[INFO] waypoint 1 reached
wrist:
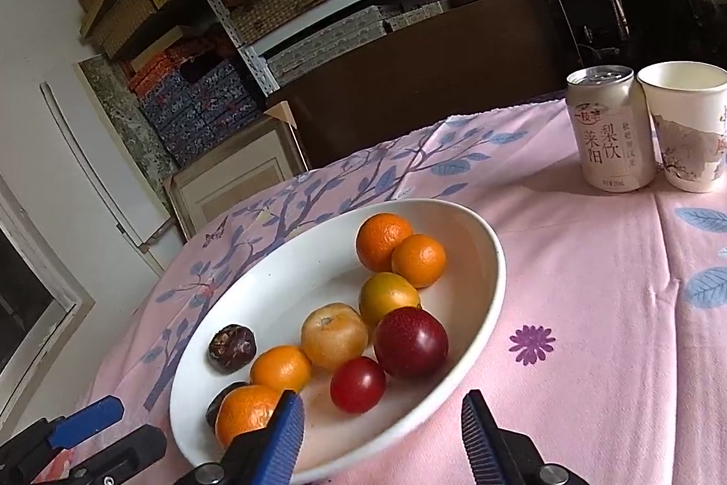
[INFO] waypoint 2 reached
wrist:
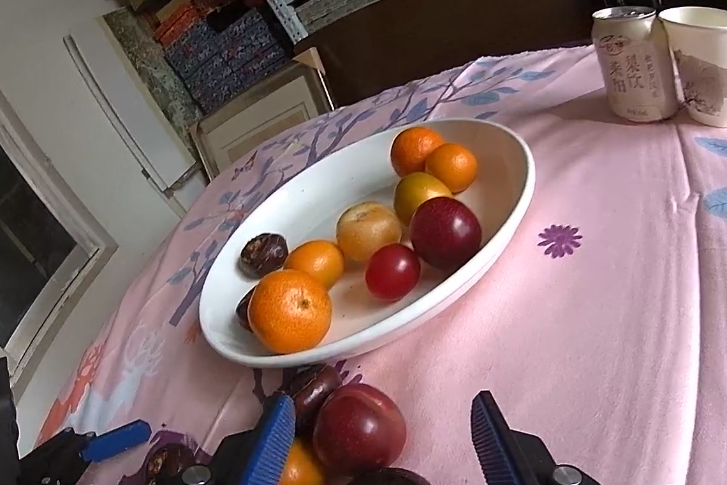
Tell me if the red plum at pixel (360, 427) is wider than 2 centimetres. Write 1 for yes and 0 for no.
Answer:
1
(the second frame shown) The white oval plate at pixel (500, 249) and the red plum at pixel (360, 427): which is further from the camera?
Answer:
Farther: the white oval plate
